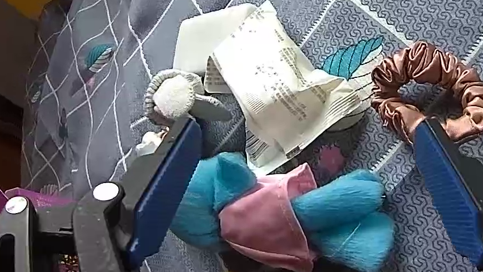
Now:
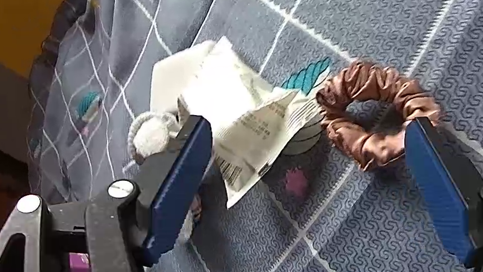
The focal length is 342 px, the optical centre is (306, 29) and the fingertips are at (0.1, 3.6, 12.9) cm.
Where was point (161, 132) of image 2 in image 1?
[186, 92]
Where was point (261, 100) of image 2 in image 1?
[304, 80]
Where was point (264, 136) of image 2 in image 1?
[300, 118]
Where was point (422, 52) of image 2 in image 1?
[481, 43]
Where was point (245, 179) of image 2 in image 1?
[269, 157]
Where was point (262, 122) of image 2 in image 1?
[301, 103]
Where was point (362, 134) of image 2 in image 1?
[420, 115]
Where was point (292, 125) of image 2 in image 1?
[332, 113]
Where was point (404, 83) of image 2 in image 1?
[465, 70]
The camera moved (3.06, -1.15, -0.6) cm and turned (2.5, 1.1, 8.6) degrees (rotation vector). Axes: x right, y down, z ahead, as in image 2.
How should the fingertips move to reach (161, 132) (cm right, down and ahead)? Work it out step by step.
In image 1: (186, 92)
Lens distortion: too large to triangulate
Depth: about 22.7 cm
Right of the camera: about -10.7 cm
Down from the camera: about 7.6 cm
From the fingertips = (right, down, depth) - fingertips = (-10.7, 7.6, 22.7) - (0.1, 3.6, 12.9) = (-10.8, 4.0, 9.8) cm
If I closed now, would that point be between the fingertips? no
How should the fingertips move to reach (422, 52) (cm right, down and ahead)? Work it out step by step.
In image 1: (481, 43)
Lens distortion: too large to triangulate
Depth: about 17.8 cm
Right of the camera: about 6.3 cm
Down from the camera: about 1.2 cm
From the fingertips = (right, down, depth) - fingertips = (6.3, 1.2, 17.8) - (0.1, 3.6, 12.9) = (6.2, -2.4, 4.9) cm
If I closed now, would that point be between the fingertips? no
